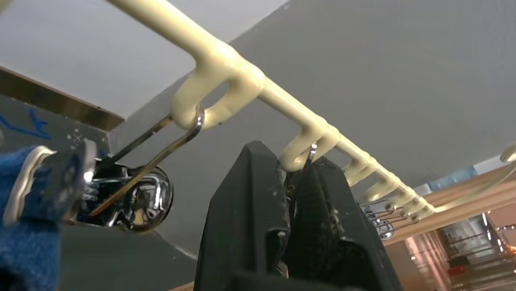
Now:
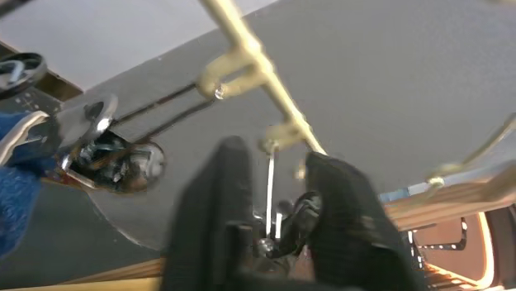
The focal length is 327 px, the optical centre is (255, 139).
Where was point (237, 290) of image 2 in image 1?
on the gripper
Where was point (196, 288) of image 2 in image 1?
on the gripper
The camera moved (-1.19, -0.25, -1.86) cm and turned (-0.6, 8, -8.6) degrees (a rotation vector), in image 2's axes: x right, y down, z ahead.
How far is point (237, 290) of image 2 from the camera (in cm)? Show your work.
In image 1: it moves with the camera, so can't triangulate
Depth by eye ≈ 4.9 cm
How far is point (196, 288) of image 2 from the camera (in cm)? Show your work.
In image 1: it moves with the camera, so can't triangulate
Depth by eye ≈ 5.8 cm
